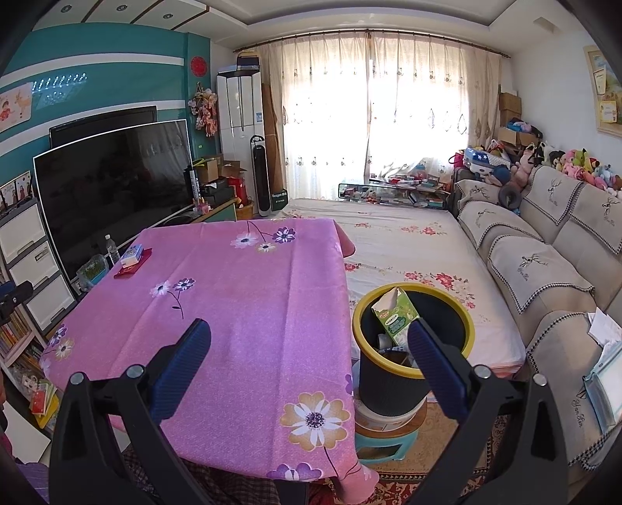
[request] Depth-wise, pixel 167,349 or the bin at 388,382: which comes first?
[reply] pixel 167,349
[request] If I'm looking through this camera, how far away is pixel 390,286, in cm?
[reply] 47.2
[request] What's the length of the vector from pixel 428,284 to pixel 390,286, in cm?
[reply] 89.3
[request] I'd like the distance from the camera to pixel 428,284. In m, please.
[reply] 1.206
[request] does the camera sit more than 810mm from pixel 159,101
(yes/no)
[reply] yes
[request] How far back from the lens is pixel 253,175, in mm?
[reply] 2496
